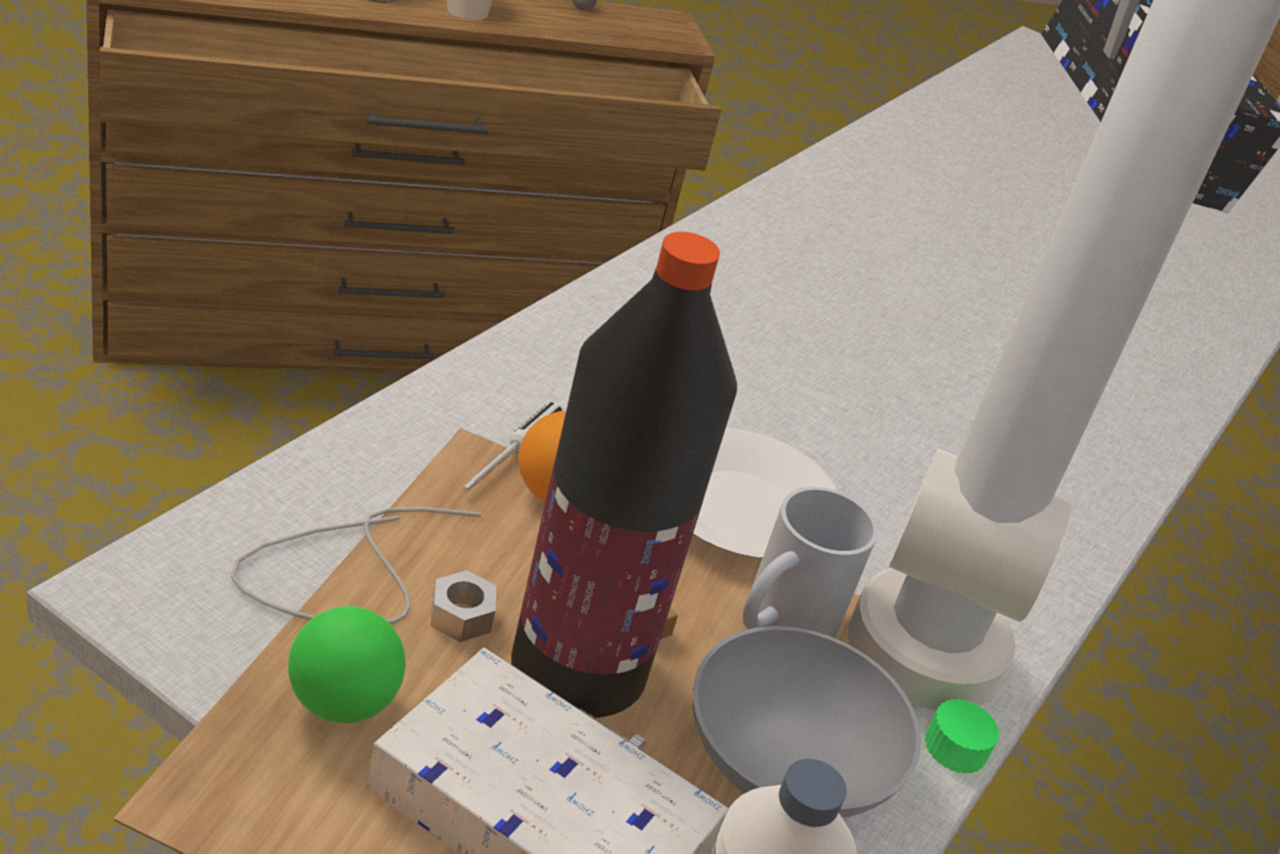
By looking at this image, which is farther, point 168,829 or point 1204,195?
point 1204,195

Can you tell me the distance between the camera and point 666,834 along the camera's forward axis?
0.80m

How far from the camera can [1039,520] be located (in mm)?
902

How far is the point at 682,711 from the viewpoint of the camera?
3.020 ft

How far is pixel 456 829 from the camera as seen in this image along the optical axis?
0.80 m

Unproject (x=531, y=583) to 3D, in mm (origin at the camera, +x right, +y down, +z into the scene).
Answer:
(-64, 93, 875)

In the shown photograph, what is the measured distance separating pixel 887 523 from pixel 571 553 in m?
0.37

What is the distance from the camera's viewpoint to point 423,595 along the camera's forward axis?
3.124 ft

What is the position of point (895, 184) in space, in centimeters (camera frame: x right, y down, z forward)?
(27.3, -25.9, 157.9)

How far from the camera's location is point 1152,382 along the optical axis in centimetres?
136.4

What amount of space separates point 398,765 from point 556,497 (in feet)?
0.55

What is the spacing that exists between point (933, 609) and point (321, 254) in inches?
61.61

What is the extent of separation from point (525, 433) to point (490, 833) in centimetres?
36.7

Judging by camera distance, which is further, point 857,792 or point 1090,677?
point 1090,677

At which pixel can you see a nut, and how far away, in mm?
(459, 617), 915 mm

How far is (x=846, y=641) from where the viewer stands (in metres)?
1.00

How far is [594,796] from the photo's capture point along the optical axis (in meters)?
0.81

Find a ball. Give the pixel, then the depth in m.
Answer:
(346, 664), 0.817 m

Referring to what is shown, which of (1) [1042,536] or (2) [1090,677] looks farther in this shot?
(2) [1090,677]
